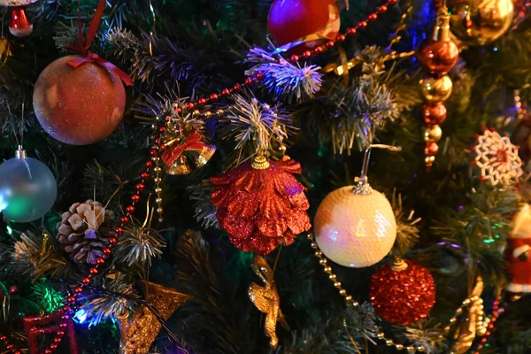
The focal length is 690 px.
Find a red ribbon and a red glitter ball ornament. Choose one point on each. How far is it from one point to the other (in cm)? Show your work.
Red ribbon: at (182, 148), depth ≈ 56.4 cm
Red glitter ball ornament: at (261, 204), depth ≈ 56.3 cm
Gap across the image ≈ 7.9 cm
Depth gap = 56.4 - 56.3 = 0.1 cm
Total distance = sqrt(gap across the image^2 + depth gap^2) = sqrt(7.9^2 + 0.1^2) = 7.9 cm
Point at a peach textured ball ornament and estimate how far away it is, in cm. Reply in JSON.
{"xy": [79, 101], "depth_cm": 55.8}
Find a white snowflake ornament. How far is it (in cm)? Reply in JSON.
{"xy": [496, 158], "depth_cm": 67.4}
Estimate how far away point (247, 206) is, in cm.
56.3
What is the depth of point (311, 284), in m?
0.72
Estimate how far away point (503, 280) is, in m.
0.69
